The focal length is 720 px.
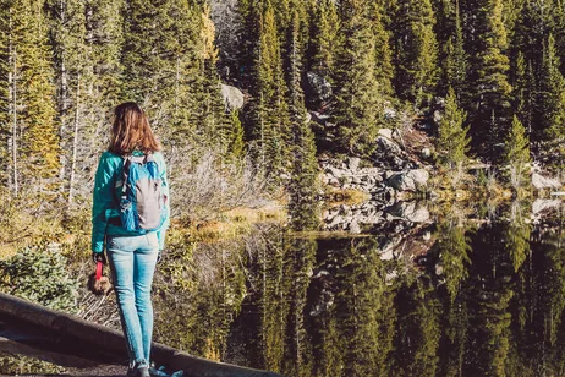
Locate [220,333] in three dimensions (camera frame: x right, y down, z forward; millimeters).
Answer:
(-1094, 2566, 12724)

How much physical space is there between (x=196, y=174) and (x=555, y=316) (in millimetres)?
19266

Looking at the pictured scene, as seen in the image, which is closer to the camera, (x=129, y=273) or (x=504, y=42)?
(x=129, y=273)

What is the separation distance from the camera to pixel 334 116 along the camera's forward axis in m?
65.8

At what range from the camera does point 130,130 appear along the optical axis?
508cm

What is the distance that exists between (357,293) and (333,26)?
211ft

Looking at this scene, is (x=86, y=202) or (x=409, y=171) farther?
(x=409, y=171)

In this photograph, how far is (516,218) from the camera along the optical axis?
3983 cm

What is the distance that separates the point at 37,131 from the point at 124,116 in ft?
88.5

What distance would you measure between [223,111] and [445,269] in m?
35.6

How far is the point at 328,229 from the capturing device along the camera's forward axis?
3377 centimetres

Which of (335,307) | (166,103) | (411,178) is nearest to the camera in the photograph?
(335,307)

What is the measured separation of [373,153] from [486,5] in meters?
23.5

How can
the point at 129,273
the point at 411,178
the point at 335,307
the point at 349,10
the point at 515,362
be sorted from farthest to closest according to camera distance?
1. the point at 349,10
2. the point at 411,178
3. the point at 335,307
4. the point at 515,362
5. the point at 129,273

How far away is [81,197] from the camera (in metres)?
25.2

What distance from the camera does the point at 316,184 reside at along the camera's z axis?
192 feet

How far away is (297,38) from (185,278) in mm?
59683

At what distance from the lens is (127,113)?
5097 millimetres

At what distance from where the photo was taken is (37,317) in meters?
6.76

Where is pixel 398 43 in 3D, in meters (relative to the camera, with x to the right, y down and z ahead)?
(12.75, -15.98, 80.01)

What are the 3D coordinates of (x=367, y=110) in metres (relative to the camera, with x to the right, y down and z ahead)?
(7.68, -7.01, 65.36)

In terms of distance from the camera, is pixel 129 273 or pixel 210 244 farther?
pixel 210 244

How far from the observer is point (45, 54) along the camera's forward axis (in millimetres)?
32040
